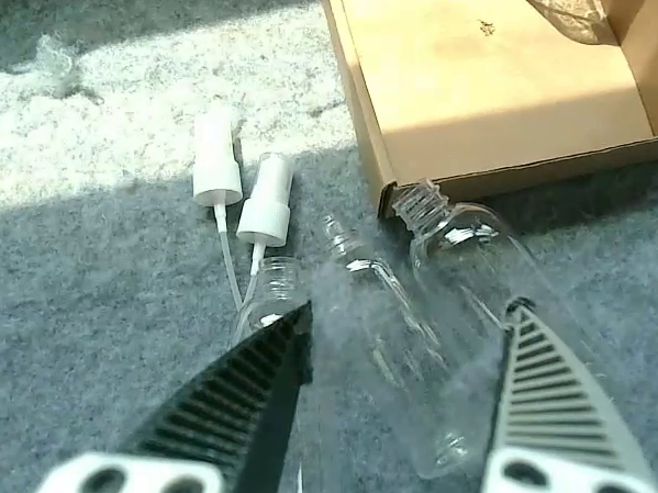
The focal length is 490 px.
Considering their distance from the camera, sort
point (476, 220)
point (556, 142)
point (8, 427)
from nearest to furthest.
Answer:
point (476, 220), point (8, 427), point (556, 142)

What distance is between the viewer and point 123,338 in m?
0.23

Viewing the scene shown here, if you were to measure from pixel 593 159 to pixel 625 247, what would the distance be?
0.158 ft

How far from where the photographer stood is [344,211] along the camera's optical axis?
24.1 centimetres

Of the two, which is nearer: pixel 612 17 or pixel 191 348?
pixel 191 348

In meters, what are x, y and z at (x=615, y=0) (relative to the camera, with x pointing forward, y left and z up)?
(0.253, -0.146, 0.125)

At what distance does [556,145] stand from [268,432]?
0.21 metres

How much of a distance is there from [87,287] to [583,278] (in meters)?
0.23

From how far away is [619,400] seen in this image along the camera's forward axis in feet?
0.70

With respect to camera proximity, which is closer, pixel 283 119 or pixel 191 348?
pixel 191 348

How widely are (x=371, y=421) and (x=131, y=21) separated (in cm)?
24.3

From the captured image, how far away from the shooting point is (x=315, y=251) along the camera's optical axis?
0.774 feet

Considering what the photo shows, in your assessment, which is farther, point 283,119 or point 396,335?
point 283,119

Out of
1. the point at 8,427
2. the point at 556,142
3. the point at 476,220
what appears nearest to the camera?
the point at 476,220

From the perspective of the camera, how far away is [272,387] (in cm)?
10.5

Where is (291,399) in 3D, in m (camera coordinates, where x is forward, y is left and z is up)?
(0.120, 0.009, -0.037)

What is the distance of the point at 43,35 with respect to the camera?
0.826 feet

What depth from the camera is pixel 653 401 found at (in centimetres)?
21.5

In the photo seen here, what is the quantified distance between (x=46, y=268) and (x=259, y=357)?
174 mm

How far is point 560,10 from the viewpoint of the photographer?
263mm

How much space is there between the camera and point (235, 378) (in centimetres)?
10.5

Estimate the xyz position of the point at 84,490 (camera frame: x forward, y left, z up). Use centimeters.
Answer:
(7.3, 3.6, -3.6)

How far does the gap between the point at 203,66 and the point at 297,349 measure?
7.68 inches
